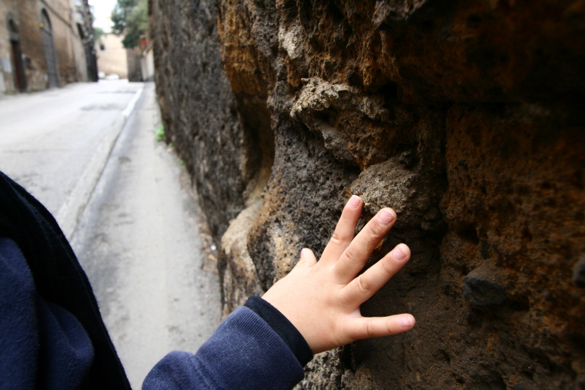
Where along the depth axis is the ribbed cuff located at (282, 328), counting from the camera in inches? Answer: I'd estimate 14.4 inches.
Could you tell me how long the ribbed cuff located at (282, 328) is in the real world in inches? Answer: About 2.8 inches, I think.
